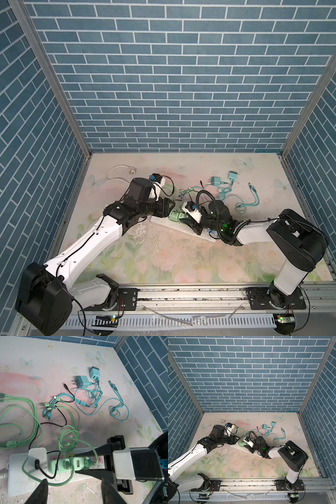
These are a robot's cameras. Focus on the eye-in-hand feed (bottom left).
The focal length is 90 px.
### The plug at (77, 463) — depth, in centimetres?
Maybe 19.5 centimetres.

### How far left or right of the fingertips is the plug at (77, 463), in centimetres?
Best guess: 1.0 centimetres to the right.

